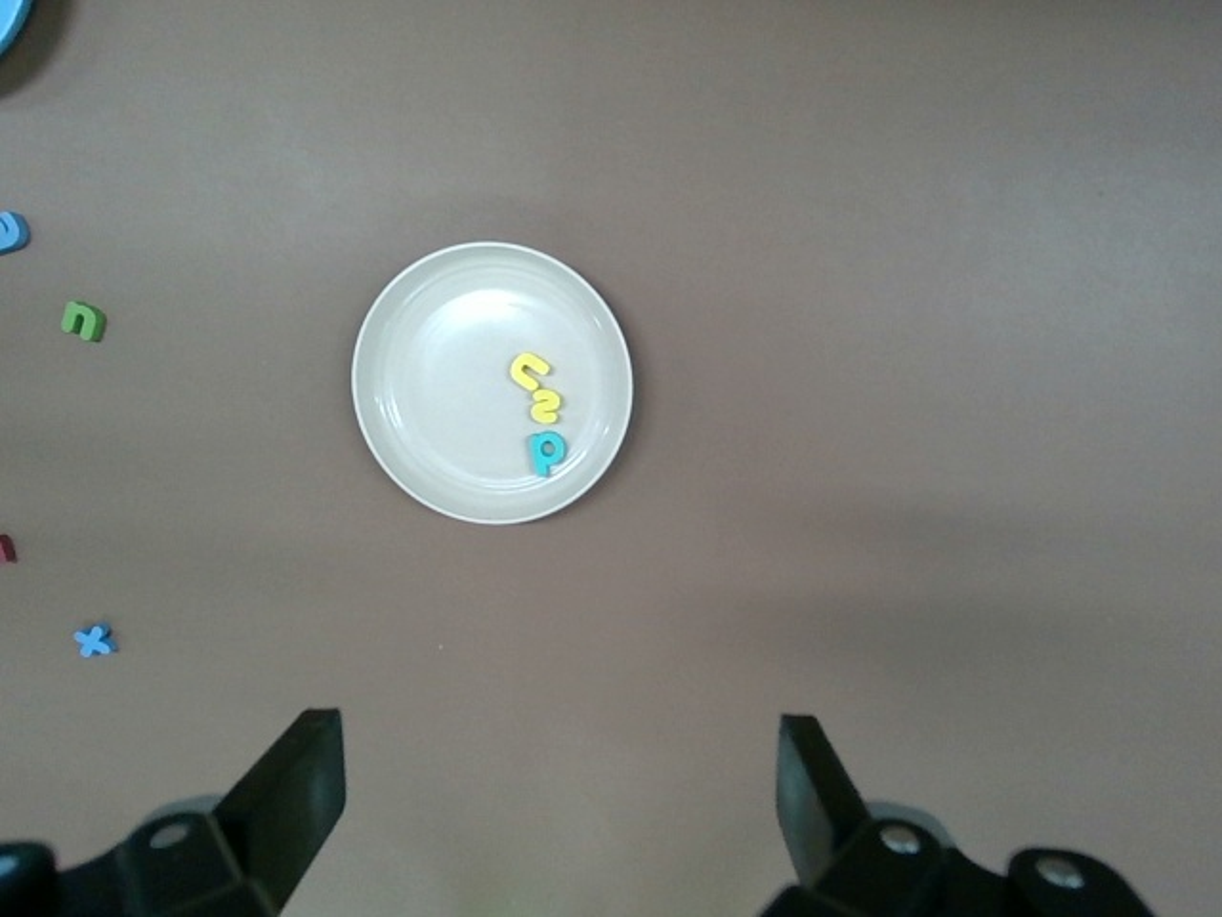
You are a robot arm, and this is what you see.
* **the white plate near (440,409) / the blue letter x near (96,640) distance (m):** 0.341
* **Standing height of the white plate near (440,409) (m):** 0.021
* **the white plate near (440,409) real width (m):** 0.198
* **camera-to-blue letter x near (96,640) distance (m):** 0.584
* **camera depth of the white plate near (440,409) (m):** 0.544
